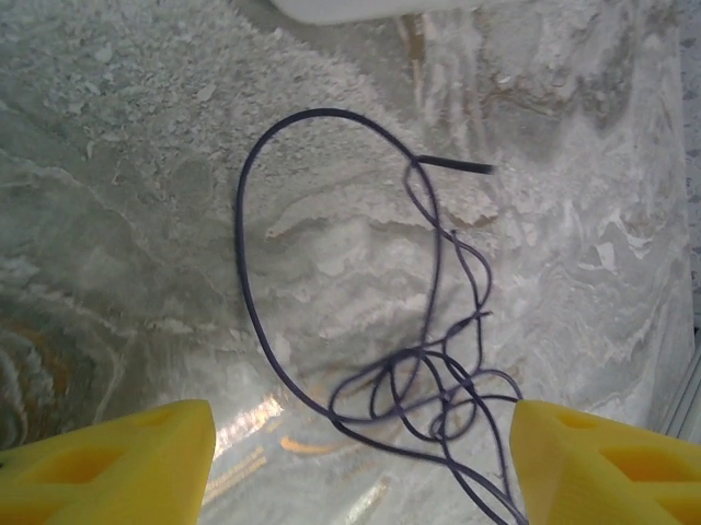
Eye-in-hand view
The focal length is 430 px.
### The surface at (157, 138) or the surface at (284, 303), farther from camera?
the surface at (284, 303)

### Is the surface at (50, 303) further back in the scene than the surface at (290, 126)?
no

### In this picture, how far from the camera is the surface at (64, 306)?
~89 millimetres

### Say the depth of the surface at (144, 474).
~66 millimetres

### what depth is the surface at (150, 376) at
~101 millimetres

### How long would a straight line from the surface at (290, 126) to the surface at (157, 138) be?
~38 millimetres

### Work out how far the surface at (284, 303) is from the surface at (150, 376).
~40 millimetres

